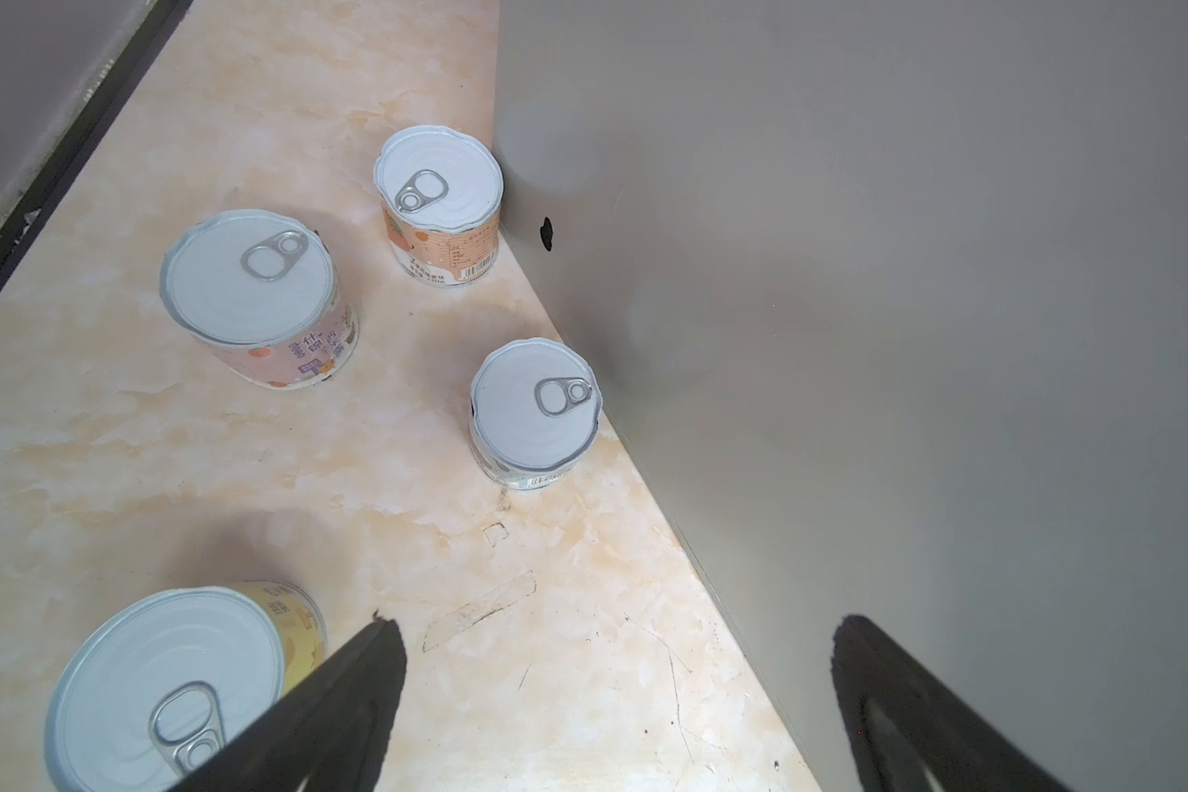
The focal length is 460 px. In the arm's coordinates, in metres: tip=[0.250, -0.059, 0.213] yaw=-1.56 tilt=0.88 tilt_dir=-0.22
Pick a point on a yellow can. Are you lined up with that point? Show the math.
Yellow can: pixel (166, 697)
Going straight down, the gripper lands at: (521, 607)
Offset right in the image ~ -0.140 m
Offset up in the image ~ -0.025 m
Image right, in the arm's axes = (cos(yaw), sin(yaw)) = (cos(-1.56), sin(-1.56)) = (0.011, -1.000)
Image up, in the arm's axes = (-sin(yaw), cos(yaw)) = (1.000, 0.011)
Move = offset right * image right + offset up * image up = -0.140 * (0.011, -1.000) + (-0.025) * (1.000, 0.011) = (-0.027, 0.140) m
Target = tip + move = (0.250, -0.059) + (-0.027, 0.140) = (0.223, 0.081) m
Distance to move = sqrt((-0.027)**2 + 0.140**2) = 0.143 m
Lined up (within 0.02 m)? 0.143 >= 0.02, so no
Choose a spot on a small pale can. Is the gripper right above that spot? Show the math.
Small pale can: pixel (534, 401)
Going straight down, the gripper lands at: (521, 607)
Offset right in the image ~ -0.005 m (measured in the arm's xy plane; from this camera angle, the point appears right of the landing spot)
Offset up in the image ~ 0.101 m
Image right, in the arm's axes = (cos(yaw), sin(yaw)) = (cos(-1.56), sin(-1.56)) = (0.011, -1.000)
Image up, in the arm's axes = (-sin(yaw), cos(yaw)) = (1.000, 0.011)
Move = offset right * image right + offset up * image up = -0.005 * (0.011, -1.000) + 0.101 * (1.000, 0.011) = (0.101, 0.006) m
Target = tip + move = (0.250, -0.059) + (0.101, 0.006) = (0.351, -0.053) m
Distance to move = sqrt(0.101**2 + 0.006**2) = 0.101 m
Lined up (within 0.02 m)? 0.101 >= 0.02, so no
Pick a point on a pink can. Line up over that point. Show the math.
Pink can: pixel (252, 282)
Going straight down, the gripper lands at: (521, 607)
Offset right in the image ~ -0.151 m
Offset up in the image ~ 0.147 m
Image right, in the arm's axes = (cos(yaw), sin(yaw)) = (cos(-1.56), sin(-1.56)) = (0.011, -1.000)
Image up, in the arm's axes = (-sin(yaw), cos(yaw)) = (1.000, 0.011)
Move = offset right * image right + offset up * image up = -0.151 * (0.011, -1.000) + 0.147 * (1.000, 0.011) = (0.145, 0.153) m
Target = tip + move = (0.250, -0.059) + (0.145, 0.153) = (0.395, 0.094) m
Distance to move = sqrt(0.145**2 + 0.153**2) = 0.211 m
Lined up to begin with (within 0.02 m)? 0.211 >= 0.02, so no
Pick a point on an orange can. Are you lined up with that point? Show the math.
Orange can: pixel (441, 191)
Going straight down, the gripper lands at: (521, 607)
Offset right in the image ~ -0.070 m
Offset up in the image ~ 0.222 m
Image right, in the arm's axes = (cos(yaw), sin(yaw)) = (cos(-1.56), sin(-1.56)) = (0.011, -1.000)
Image up, in the arm's axes = (-sin(yaw), cos(yaw)) = (1.000, 0.011)
Move = offset right * image right + offset up * image up = -0.070 * (0.011, -1.000) + 0.222 * (1.000, 0.011) = (0.221, 0.072) m
Target = tip + move = (0.250, -0.059) + (0.221, 0.072) = (0.471, 0.013) m
Distance to move = sqrt(0.221**2 + 0.072**2) = 0.232 m
Lined up (within 0.02 m)? 0.232 >= 0.02, so no
